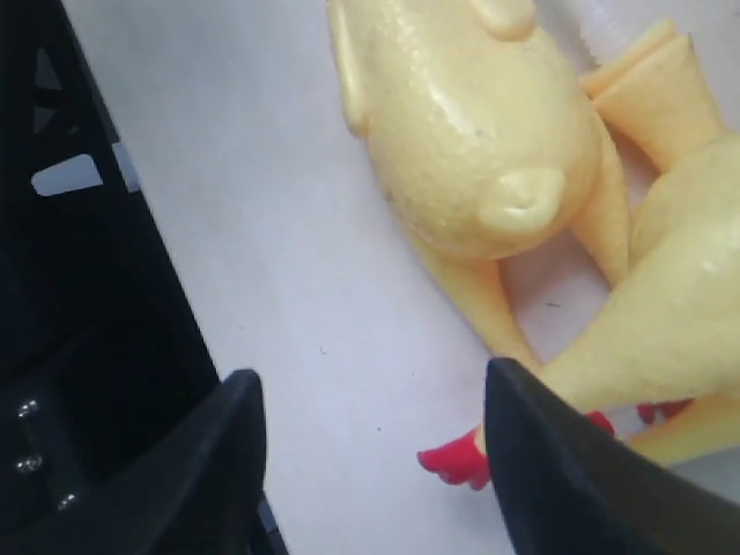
Lining the jaws up with the headless chicken seen at (461, 139) requires a translation of 2.8 centimetres right and 4.5 centimetres up.
Looking down the gripper's axis, the fingertips are behind the headless chicken seen at (461, 139) by 7.7 centimetres.
